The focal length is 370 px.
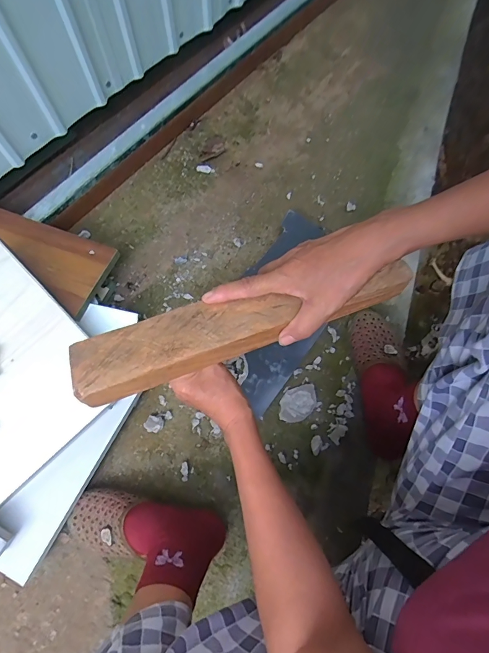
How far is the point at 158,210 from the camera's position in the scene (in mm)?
702

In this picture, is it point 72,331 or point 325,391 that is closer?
point 72,331

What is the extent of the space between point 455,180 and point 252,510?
115.6 cm

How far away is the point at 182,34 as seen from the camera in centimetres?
70.0

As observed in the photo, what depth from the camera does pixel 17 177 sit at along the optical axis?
0.637 metres

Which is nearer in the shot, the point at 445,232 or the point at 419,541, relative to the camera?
the point at 445,232

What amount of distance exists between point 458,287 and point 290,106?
23.07 inches

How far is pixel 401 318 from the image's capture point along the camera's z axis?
65.3 cm

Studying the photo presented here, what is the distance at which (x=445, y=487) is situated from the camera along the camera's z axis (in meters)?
0.348

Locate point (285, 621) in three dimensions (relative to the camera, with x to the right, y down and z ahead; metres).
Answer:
(0.030, 0.220, 0.276)

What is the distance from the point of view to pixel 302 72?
2.715 ft

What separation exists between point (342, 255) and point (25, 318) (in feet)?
1.464

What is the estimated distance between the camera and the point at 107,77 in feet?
2.092

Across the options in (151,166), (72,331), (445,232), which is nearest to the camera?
(445,232)

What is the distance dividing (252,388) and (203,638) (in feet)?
1.067

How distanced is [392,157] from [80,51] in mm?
589

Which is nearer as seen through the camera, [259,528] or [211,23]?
[259,528]

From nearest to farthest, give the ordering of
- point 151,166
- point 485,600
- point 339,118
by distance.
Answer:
point 485,600, point 151,166, point 339,118

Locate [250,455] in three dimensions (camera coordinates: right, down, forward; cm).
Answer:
(0.6, 13.2, 37.7)

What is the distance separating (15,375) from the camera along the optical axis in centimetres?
50.5

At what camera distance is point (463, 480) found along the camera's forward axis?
333 mm

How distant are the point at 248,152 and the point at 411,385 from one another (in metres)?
0.543

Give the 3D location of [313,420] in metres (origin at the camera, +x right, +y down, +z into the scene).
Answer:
(0.111, 0.151, 0.597)
